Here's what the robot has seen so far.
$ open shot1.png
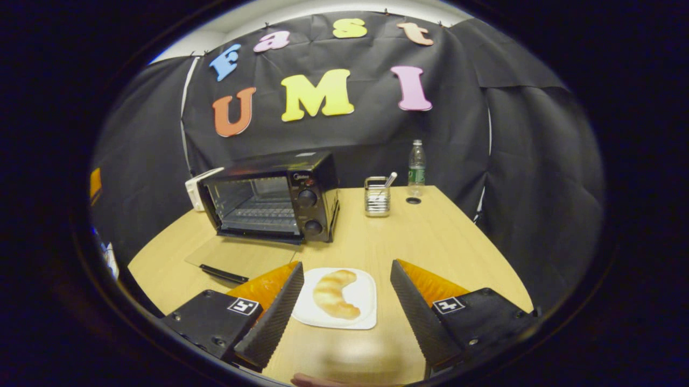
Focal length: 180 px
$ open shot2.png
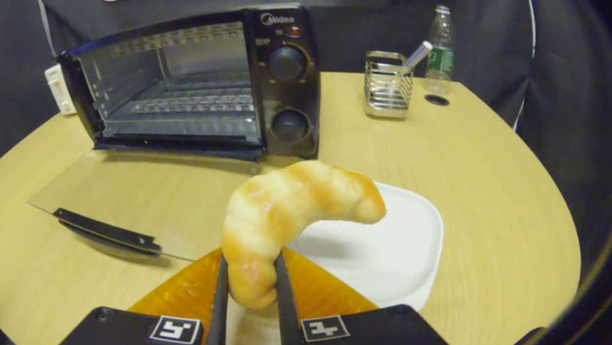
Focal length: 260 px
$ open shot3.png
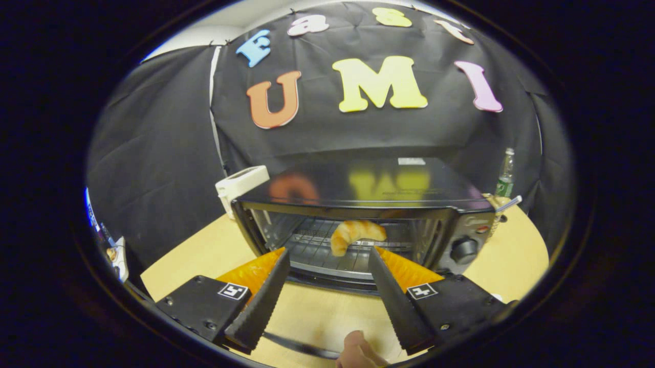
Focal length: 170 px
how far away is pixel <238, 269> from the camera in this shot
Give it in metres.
0.092 m
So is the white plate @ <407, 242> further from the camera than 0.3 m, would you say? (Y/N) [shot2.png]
N
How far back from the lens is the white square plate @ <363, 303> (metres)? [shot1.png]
0.217 m
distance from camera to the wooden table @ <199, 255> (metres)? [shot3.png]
0.314 m
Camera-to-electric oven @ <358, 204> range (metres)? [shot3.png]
0.157 m
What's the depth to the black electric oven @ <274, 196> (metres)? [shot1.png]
0.543 m
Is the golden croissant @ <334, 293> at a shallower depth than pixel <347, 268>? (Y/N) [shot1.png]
Y
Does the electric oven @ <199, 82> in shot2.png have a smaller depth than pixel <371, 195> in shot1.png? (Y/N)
Y
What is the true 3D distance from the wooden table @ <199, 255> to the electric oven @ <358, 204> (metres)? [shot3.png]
0.463 m
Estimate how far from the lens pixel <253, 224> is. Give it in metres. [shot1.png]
0.391 m
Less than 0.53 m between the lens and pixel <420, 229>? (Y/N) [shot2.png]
Y
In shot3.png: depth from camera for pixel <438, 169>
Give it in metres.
0.235 m
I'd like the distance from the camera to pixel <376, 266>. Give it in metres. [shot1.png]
0.306 m
